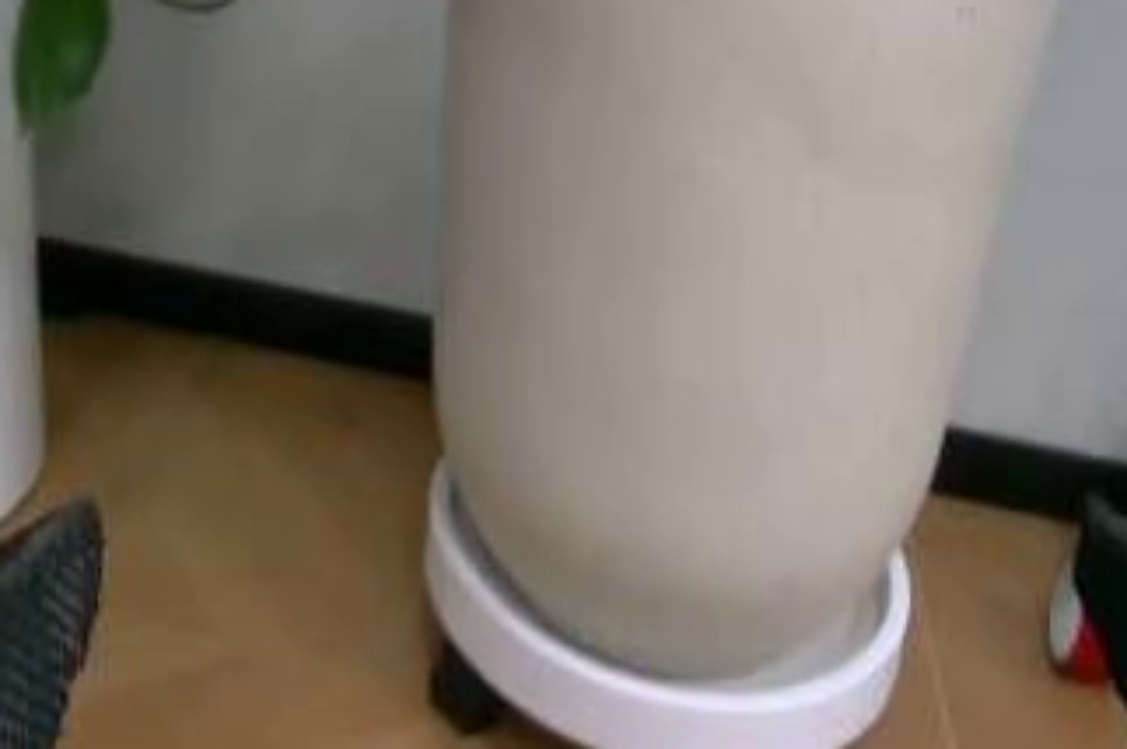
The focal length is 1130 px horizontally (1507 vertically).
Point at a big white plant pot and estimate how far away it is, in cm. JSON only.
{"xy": [736, 82], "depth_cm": 62.3}
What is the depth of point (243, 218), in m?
1.31
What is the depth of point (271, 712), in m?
0.90
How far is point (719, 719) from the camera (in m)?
0.78
